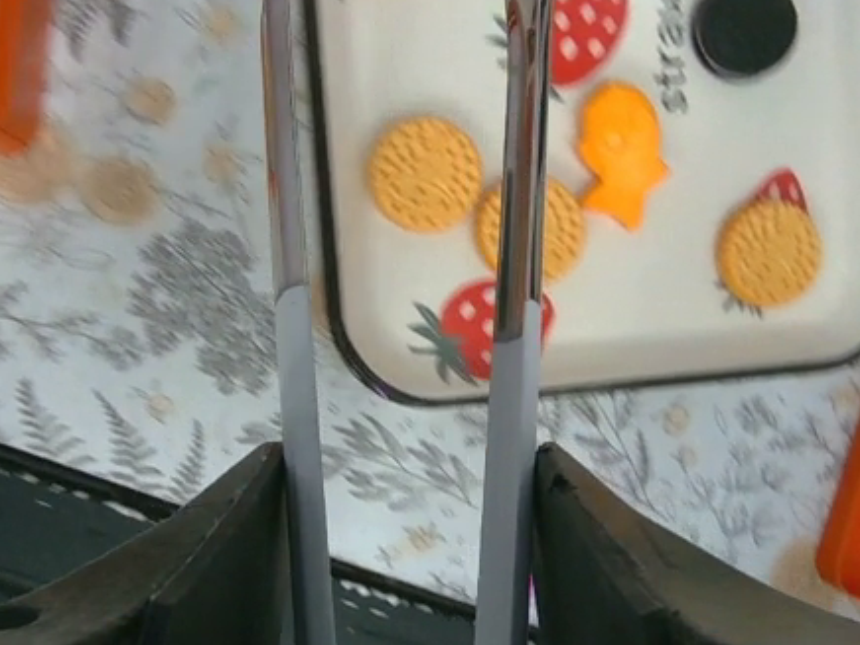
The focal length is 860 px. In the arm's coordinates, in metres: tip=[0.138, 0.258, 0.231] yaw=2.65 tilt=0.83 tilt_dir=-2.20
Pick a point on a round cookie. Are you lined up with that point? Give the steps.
Round cookie: pixel (770, 251)
Going straight down, the gripper lands at: (342, 374)
Offset right in the picture ≈ 0.192 m
Offset up in the picture ≈ 0.052 m
Picture right, in the arm's axes = (cos(yaw), sin(yaw)) = (cos(2.65), sin(2.65)) = (-0.882, 0.472)
Picture up, in the arm's axes = (-sin(yaw), cos(yaw)) = (-0.472, -0.882)
Move = offset right × picture right + offset up × picture up = 0.192 × (-0.882, 0.472) + 0.052 × (-0.472, -0.882) = (-0.194, 0.045) m
Target = tip + move = (0.138, 0.258) + (-0.194, 0.045) = (-0.056, 0.303) m
Distance to move = √((-0.194)² + 0.045²) = 0.199 m
Lined up (within 0.02 m)? 0.199 ≥ 0.02, so no
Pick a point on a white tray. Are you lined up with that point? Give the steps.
White tray: pixel (647, 328)
Going straight down, the gripper lands at: (342, 374)
Offset right in the picture ≈ 0.139 m
Offset up in the picture ≈ 0.018 m
Picture right, in the arm's axes = (cos(yaw), sin(yaw)) = (cos(2.65), sin(2.65)) = (-0.882, 0.472)
Picture up, in the arm's axes = (-sin(yaw), cos(yaw)) = (-0.472, -0.882)
Move = offset right × picture right + offset up × picture up = 0.139 × (-0.882, 0.472) + 0.018 × (-0.472, -0.882) = (-0.131, 0.050) m
Target = tip + move = (0.138, 0.258) + (-0.131, 0.050) = (0.007, 0.308) m
Distance to move = √((-0.131)² + 0.050²) = 0.140 m
Lined up (within 0.02 m)? 0.140 ≥ 0.02, so no
